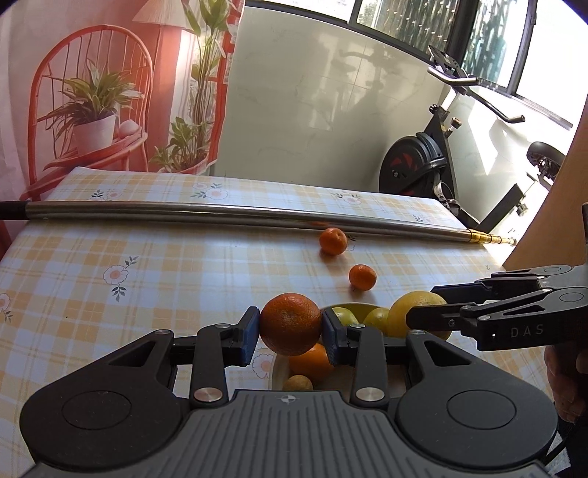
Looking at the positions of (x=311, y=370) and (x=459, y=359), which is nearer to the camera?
(x=459, y=359)

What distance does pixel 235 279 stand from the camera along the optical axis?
1.027ft

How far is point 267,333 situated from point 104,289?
0.730ft

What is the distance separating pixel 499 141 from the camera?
0.972m

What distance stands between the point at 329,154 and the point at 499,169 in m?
0.961

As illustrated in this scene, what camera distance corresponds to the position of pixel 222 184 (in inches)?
19.18

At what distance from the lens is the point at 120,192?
0.394m

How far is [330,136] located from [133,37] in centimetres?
118.6

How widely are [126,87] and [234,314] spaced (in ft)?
2.241

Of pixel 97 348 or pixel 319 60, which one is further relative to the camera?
pixel 319 60

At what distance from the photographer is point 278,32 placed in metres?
1.025

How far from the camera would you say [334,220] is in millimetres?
417

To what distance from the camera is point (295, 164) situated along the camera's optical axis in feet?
5.009

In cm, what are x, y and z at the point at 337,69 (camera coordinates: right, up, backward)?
(25.7, 94.6, -120.9)

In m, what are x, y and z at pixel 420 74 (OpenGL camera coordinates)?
(0.792, 1.045, -1.261)

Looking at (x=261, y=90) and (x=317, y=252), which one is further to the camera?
(x=261, y=90)

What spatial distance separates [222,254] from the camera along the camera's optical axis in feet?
1.113
